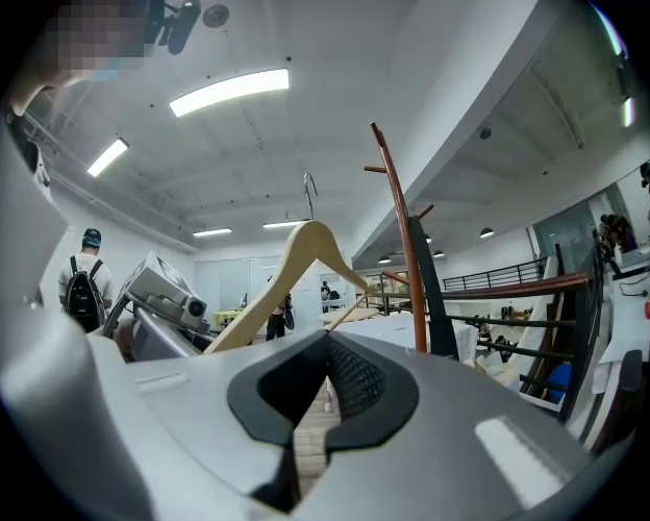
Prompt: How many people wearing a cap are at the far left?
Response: There is one person wearing a cap there.

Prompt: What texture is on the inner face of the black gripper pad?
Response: A fine grid-like texture

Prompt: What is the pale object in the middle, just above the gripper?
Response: It is a wooden clothes hanger with a metal hook.

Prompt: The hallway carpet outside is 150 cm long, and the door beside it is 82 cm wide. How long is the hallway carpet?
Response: The hallway carpet is 150 cm long.

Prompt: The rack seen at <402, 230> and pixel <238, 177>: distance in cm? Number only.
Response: 383

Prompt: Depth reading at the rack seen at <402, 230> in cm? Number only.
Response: 42

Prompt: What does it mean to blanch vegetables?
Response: Boil briefly, then chill in ice water

